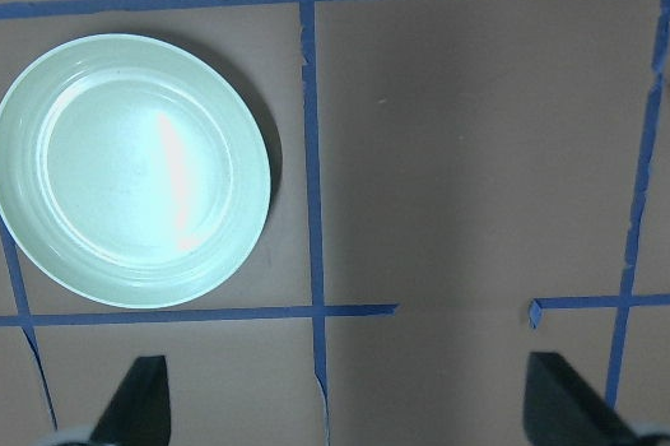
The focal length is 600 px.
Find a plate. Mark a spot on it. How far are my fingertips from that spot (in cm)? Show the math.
Where the fingertips would meet: at (346, 367), depth: about 15.9 cm
Plate: at (130, 171), depth: about 43.6 cm
Ahead = object depth - fingertip depth = 43.6 - 15.9 = 27.7 cm
Right of the fingertips: about -13.8 cm
Down from the fingertips: about -7.6 cm
Total distance = sqrt(ahead^2 + right^2 + down^2) = sqrt(27.7^2 + (-13.8)^2 + (-7.6)^2) = 31.9 cm
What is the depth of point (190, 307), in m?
0.479
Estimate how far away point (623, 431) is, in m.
0.109
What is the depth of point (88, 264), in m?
0.454
